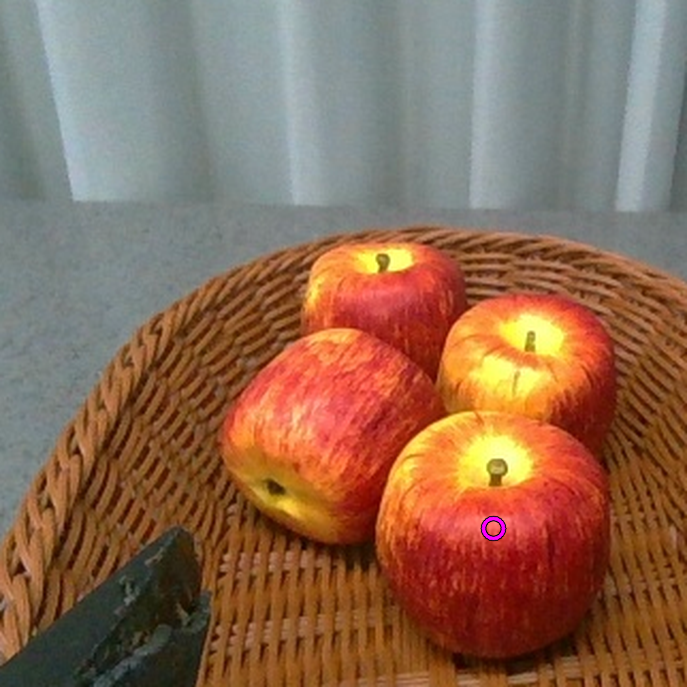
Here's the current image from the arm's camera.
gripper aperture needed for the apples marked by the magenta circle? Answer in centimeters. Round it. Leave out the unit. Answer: 7
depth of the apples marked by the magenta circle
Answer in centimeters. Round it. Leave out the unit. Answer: 23
